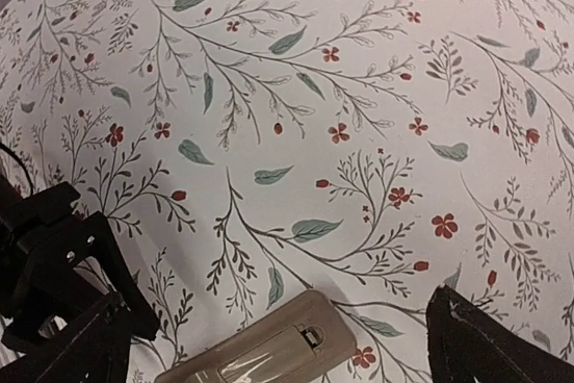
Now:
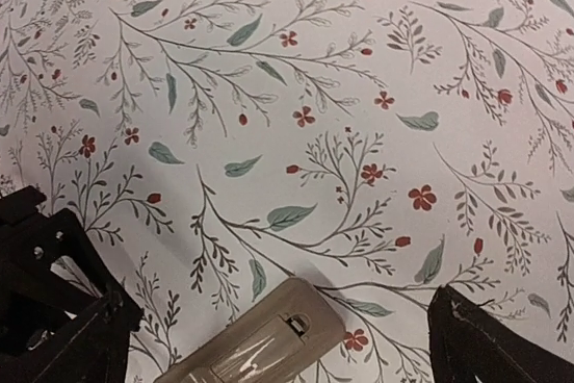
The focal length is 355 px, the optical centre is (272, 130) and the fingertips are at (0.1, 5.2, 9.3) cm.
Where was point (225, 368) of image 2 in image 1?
[233, 372]
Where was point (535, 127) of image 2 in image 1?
[557, 169]
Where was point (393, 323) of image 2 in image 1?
[402, 344]
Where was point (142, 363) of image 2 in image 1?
[146, 358]
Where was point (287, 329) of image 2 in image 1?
[301, 340]
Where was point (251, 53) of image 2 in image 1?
[292, 63]
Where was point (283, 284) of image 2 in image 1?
[300, 296]
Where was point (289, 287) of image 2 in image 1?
[306, 299]
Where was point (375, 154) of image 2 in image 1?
[405, 178]
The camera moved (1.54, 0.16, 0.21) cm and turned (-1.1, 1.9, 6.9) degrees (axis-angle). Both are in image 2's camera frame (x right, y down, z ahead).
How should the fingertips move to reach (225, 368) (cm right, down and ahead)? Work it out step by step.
Match in image 1: (233, 372)
Lens distortion: too large to triangulate
Estimated depth ≈ 17.2 cm
Right of the camera ≈ -2.7 cm
Down from the camera ≈ 13.7 cm
From the fingertips = (right, down, depth) - fingertips = (-2.7, 13.7, 17.2) - (0.1, 5.2, 9.3) = (-2.8, 8.5, 7.9) cm
If I closed now, would that point be between the fingertips? no
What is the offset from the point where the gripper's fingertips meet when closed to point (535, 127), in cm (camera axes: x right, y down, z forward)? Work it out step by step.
Match in image 1: (557, 169)
Lens distortion: too large to triangulate
Estimated depth ≈ 19.6 cm
Right of the camera ≈ 17.8 cm
Down from the camera ≈ -0.2 cm
From the fingertips = (right, down, depth) - fingertips = (17.8, -0.2, 19.6) - (0.1, 5.2, 9.3) = (17.7, -5.4, 10.3) cm
If I closed now, would that point be between the fingertips? no
